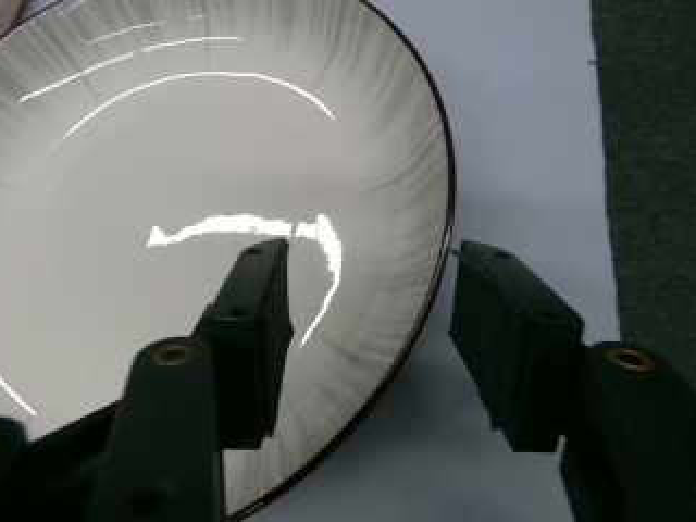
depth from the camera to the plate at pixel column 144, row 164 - 6.4 inches
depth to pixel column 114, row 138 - 6.6 inches
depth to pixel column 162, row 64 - 6.8 inches
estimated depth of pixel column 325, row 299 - 5.3 inches
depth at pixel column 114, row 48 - 6.8 inches
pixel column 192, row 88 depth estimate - 6.7 inches
